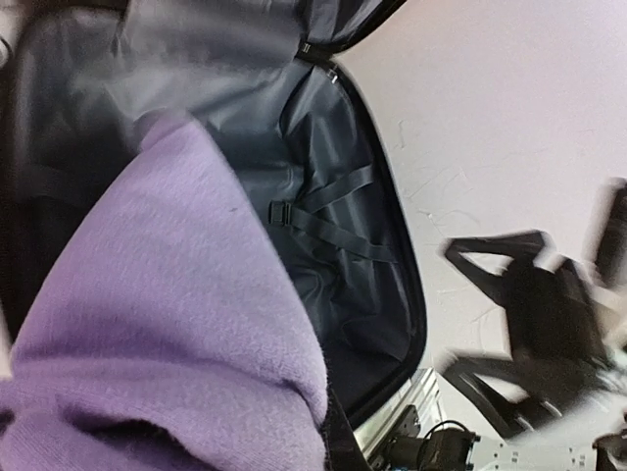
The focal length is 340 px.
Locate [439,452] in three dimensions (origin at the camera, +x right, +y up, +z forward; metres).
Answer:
(0.193, -0.321, 0.385)

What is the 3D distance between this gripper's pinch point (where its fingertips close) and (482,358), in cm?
9.8

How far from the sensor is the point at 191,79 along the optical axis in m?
0.33

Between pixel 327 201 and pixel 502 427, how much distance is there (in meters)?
0.33

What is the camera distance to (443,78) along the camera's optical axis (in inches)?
18.08

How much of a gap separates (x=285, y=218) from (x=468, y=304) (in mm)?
351

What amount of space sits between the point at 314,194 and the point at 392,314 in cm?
18.4

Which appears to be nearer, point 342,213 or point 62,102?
point 62,102

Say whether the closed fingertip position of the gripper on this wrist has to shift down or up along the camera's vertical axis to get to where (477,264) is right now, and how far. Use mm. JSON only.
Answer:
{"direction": "up", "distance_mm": 28}

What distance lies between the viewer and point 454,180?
492 millimetres

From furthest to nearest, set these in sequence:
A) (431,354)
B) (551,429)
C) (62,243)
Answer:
(431,354) → (62,243) → (551,429)

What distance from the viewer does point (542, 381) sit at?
12.1 centimetres

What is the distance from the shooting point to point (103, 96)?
0.904 ft

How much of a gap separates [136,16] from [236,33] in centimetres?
10.7

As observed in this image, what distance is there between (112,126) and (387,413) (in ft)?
1.90

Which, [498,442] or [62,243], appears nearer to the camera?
[62,243]

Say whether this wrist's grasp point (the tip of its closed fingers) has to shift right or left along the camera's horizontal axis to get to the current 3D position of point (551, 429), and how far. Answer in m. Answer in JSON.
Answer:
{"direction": "right", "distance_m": 0.132}

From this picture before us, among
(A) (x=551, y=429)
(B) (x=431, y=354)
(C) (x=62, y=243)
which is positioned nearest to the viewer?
(A) (x=551, y=429)

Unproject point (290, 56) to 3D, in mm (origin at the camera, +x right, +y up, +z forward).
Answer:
(-18, 201, 353)

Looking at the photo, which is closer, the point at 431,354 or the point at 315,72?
the point at 315,72

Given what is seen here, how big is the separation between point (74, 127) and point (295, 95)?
0.28m

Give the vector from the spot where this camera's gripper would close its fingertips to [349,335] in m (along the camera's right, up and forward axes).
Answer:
(0.059, -0.086, 0.336)

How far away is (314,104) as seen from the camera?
1.439 feet

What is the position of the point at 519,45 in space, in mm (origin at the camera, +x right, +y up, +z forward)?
(313, 270, 369)

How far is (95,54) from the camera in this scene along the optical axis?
23.8cm

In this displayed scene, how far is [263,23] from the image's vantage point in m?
0.31

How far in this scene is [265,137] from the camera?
44.1 cm
